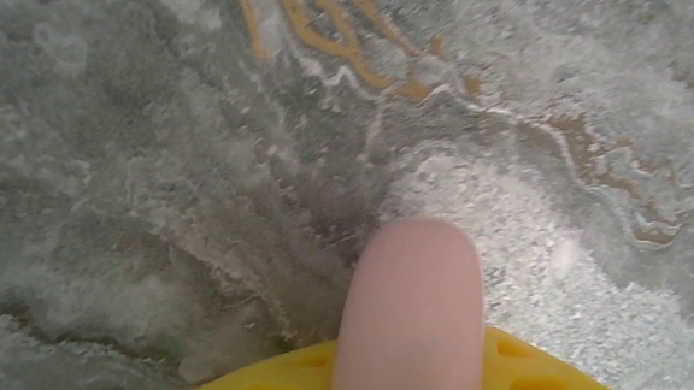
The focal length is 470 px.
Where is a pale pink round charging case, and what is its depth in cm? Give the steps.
Location: (410, 294)
Edge pixels: (338, 336), (482, 355)
Apparent size = sqrt((482 - 338)^2 + (355 - 336)^2) = 145 px
Actual size ≈ 2.0 cm
Depth = focal length * actual size / apparent size = 470 * 2.0 / 145 = 6.5 cm
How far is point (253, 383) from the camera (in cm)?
6.8
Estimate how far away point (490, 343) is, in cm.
7.8
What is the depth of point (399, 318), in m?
0.06
